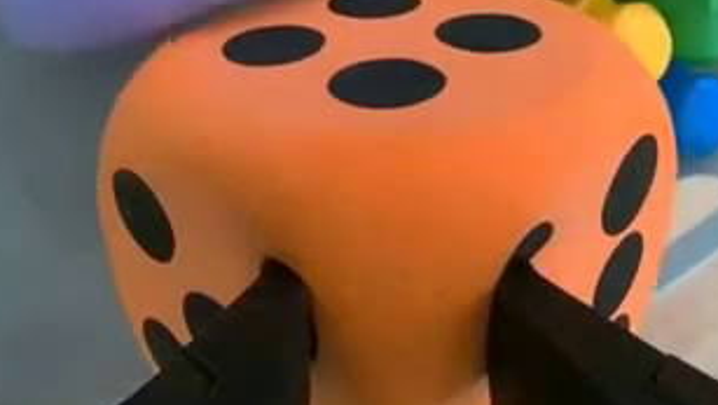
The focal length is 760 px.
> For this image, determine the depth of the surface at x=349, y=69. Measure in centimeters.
10.6 centimeters.
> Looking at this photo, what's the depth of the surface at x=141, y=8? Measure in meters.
0.120 meters.
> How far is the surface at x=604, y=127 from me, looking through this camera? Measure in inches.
4.0 inches.
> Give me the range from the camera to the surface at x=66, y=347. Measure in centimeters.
20.6 centimeters.
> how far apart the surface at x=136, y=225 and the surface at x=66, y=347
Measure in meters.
0.108 meters.
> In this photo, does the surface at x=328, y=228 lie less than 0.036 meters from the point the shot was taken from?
No.
